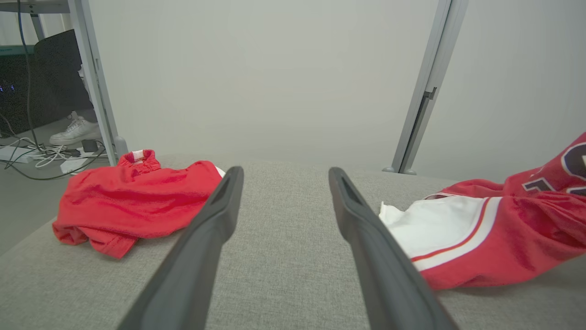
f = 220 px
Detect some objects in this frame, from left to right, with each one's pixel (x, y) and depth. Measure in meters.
- white cable: [53, 153], 1.081 m
- white power strip: [68, 167], 1.016 m
- white sneaker: [80, 129], 1.198 m
- black power adapter: [89, 145], 1.142 m
- red shirt: [111, 208], 0.243 m
- red and white jersey: [472, 233], 0.228 m

